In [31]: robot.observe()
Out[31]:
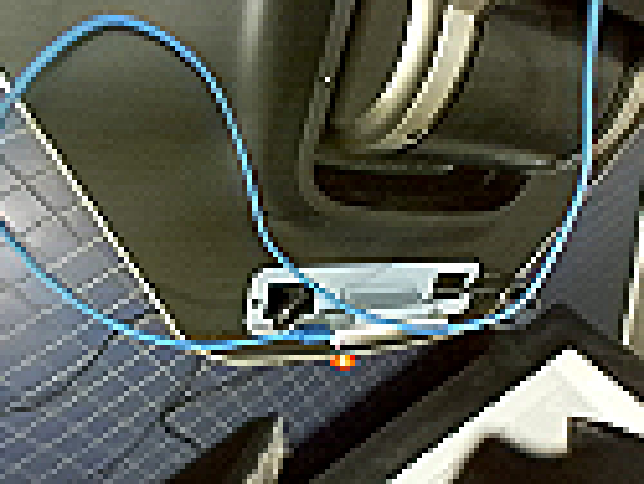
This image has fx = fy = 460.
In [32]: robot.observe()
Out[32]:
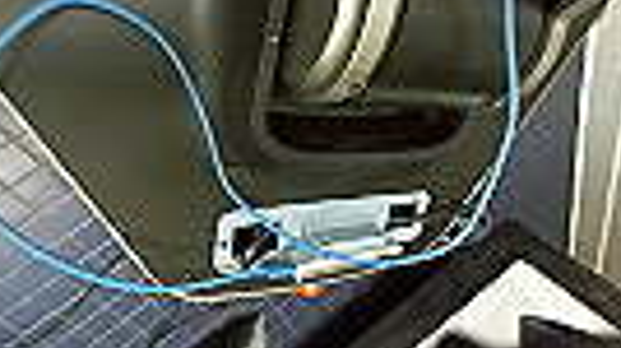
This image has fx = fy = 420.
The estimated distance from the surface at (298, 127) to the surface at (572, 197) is 1.51 metres.
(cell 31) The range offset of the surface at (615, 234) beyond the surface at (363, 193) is 0.93 metres.
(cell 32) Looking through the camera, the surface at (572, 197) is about 1.50 metres away.
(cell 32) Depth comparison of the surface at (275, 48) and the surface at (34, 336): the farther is the surface at (34, 336).
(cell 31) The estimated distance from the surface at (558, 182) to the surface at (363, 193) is 0.22 metres.
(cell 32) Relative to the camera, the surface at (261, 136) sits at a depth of 0.27 metres.
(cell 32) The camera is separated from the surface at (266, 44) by 0.24 metres.
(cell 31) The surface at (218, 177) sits 0.28 metres from the camera.
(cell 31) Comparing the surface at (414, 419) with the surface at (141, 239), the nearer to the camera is the surface at (141, 239).
